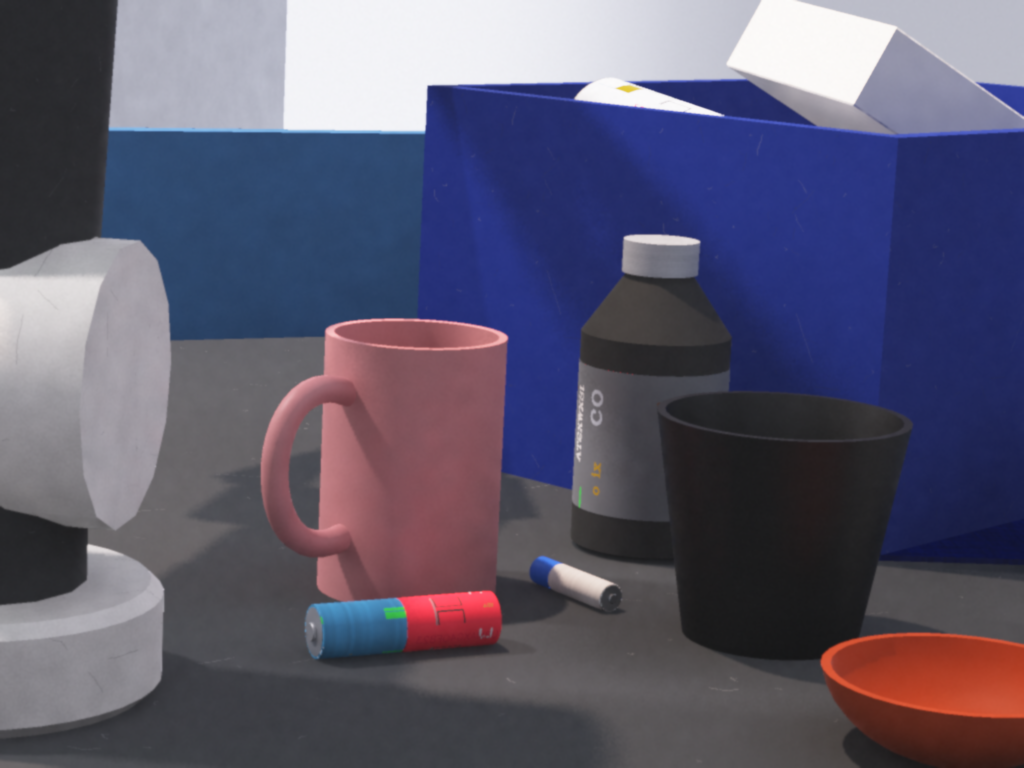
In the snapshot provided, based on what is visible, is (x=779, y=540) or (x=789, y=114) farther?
(x=789, y=114)

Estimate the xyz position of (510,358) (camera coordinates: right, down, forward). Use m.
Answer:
(-0.001, -0.011, 1.121)

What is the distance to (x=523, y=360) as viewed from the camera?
3.661 ft

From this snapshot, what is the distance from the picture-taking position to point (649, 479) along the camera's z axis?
0.974 m

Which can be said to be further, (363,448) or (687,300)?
(687,300)

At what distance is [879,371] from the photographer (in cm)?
98.3

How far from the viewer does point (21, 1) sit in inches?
29.12

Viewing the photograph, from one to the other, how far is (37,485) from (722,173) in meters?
0.385

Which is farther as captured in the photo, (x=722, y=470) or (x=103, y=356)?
(x=722, y=470)

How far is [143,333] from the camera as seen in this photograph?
77.7cm

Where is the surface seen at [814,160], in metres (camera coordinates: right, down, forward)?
(0.120, -0.089, 0.994)

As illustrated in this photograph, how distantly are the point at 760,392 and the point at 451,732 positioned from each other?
213 mm

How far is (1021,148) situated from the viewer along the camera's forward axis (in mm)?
1031

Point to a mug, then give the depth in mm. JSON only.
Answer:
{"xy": [398, 459], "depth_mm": 888}

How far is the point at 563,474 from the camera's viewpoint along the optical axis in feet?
3.628

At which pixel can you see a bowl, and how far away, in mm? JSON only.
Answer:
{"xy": [936, 685], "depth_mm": 803}

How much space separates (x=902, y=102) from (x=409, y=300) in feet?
1.576

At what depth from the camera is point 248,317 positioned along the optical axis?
1481 millimetres

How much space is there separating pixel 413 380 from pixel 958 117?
14.07 inches
